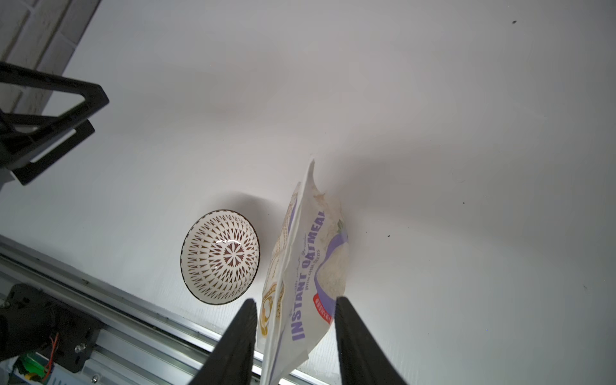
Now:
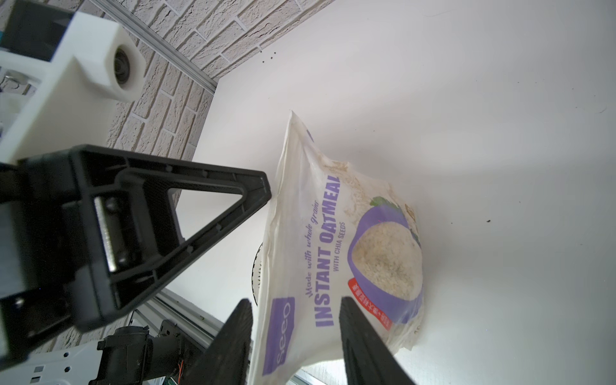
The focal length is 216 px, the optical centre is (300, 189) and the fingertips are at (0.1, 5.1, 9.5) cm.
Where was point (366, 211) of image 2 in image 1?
[332, 238]
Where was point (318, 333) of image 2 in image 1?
[295, 347]
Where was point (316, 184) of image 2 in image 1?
[310, 220]
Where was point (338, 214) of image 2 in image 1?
[316, 242]
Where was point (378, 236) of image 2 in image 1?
[335, 257]
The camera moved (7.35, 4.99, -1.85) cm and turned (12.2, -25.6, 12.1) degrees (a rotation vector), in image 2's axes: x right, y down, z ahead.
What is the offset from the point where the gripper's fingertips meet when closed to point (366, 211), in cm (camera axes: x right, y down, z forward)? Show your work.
In image 1: (332, 238)
Lens distortion: small
Without the rotation = (332, 238) rotated by (-12.2, 25.6, -12.1) degrees = (473, 284)
Disparity in x = 473 − 366 = 107 px
Pixels from centre = 473 − 300 = 173 px
Depth = (focal length × move right − pixels from centre × move ahead) / disparity = (216 × 7.35 − 173 × (-1.85)) / 107 = (1587.6 − (-320.05)) / 107 = 1907.65 / 107 = 17.8 cm
Right of the camera = (x − centre x) × depth / focal length = (366 − 300) × 17.8 / 216 = 5.4 cm
Down from the camera = (y − centre y) × depth / focal length = (211 − 189) × 17.8 / 216 = 1.8 cm
From the fingertips = (right, down, depth) − fingertips = (5.4, 1.8, 17.8) − (0.1, 5.1, 9.5) = (5.3, -3.3, 8.3) cm
Between the fingers? no
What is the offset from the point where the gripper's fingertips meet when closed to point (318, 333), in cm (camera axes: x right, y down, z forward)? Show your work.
In image 1: (295, 347)
Lens distortion: small
Without the rotation = (295, 347) rotated by (-12.2, 25.6, -12.1) degrees = (465, 452)
Disparity in x = 465 − 318 = 147 px
Pixels from centre = 465 − 300 = 165 px
Depth = (focal length × move right − pixels from centre × move ahead) / disparity = (216 × 7.35 − 165 × (-1.85)) / 147 = (1587.6 − (-305.25)) / 147 = 1892.85 / 147 = 12.9 cm
Right of the camera ≈ 1.1 cm
Down from the camera ≈ 8.0 cm
From the fingertips = (right, down, depth) − fingertips = (1.1, 8.0, 12.9) − (0.1, 5.1, 9.5) = (1.0, 2.9, 3.4) cm
Between the fingers? no
